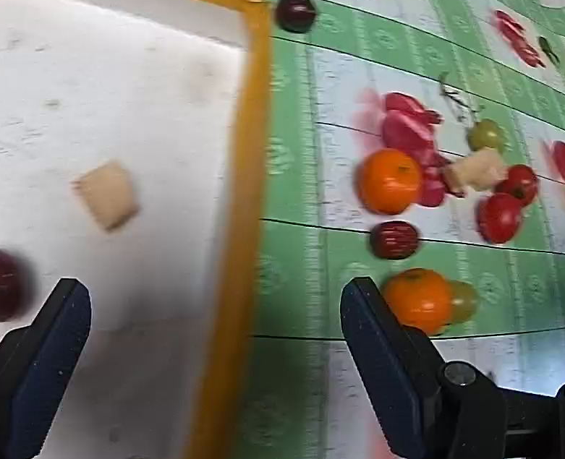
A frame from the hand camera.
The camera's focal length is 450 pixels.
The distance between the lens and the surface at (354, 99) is 28 cm.
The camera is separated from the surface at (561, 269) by 30 cm.
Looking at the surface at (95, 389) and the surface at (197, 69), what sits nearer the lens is the surface at (95, 389).
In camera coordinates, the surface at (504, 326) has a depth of 25 cm.
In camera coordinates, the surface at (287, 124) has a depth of 25 cm.
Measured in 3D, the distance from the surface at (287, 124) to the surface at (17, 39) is 16 cm.
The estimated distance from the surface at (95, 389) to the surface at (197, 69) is 18 cm.
